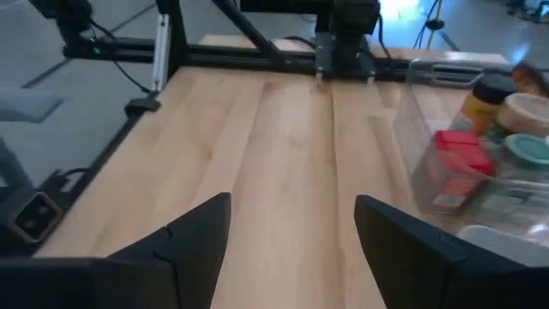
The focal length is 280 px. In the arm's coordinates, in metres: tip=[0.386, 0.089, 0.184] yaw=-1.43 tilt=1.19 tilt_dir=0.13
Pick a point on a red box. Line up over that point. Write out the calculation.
Red box: pixel (460, 167)
Going straight down, the gripper lands: below the picture
Error right in the picture ≈ 0.188 m
Error up in the picture ≈ 0.138 m
Picture right, in the arm's axes = (cos(yaw), sin(yaw)) = (cos(-1.43), sin(-1.43)) = (0.140, -0.990)
Picture up, in the arm's axes = (-sin(yaw), cos(yaw)) = (0.990, 0.140)
Move = error right * picture right + error up * picture up = 0.188 * (0.140, -0.990) + 0.138 * (0.990, 0.140) = (0.163, -0.167) m
New position = tip + move = (0.386, 0.089) + (0.163, -0.167) = (0.549, -0.078) m
Distance to move = sqrt(0.163^2 + (-0.167)^2) = 0.233 m
Lined up before the move (within 0.02 m)? 0.233 >= 0.02, so no
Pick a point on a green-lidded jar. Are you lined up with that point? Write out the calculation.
Green-lidded jar: pixel (527, 150)
Going straight down, the gripper lands: below the picture
Error right in the picture ≈ 0.240 m
Error up in the picture ≈ 0.135 m
Picture right, in the arm's axes = (cos(yaw), sin(yaw)) = (cos(-1.43), sin(-1.43)) = (0.140, -0.990)
Picture up, in the arm's axes = (-sin(yaw), cos(yaw)) = (0.990, 0.140)
Move = error right * picture right + error up * picture up = 0.240 * (0.140, -0.990) + 0.135 * (0.990, 0.140) = (0.167, -0.219) m
New position = tip + move = (0.386, 0.089) + (0.167, -0.219) = (0.553, -0.130) m
Distance to move = sqrt(0.167^2 + (-0.219)^2) = 0.275 m
Lined up (within 0.02 m)? 0.275 >= 0.02, so no
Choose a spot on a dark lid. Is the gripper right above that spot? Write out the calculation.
Dark lid: pixel (495, 87)
Going straight down, the gripper lands: below the picture
Error right in the picture ≈ 0.271 m
Error up in the picture ≈ 0.247 m
Picture right, in the arm's axes = (cos(yaw), sin(yaw)) = (cos(-1.43), sin(-1.43)) = (0.140, -0.990)
Picture up, in the arm's axes = (-sin(yaw), cos(yaw)) = (0.990, 0.140)
Move = error right * picture right + error up * picture up = 0.271 * (0.140, -0.990) + 0.247 * (0.990, 0.140) = (0.282, -0.234) m
New position = tip + move = (0.386, 0.089) + (0.282, -0.234) = (0.668, -0.145) m
Distance to move = sqrt(0.282^2 + (-0.234)^2) = 0.366 m
Lined up (within 0.02 m)? 0.366 >= 0.02, so no
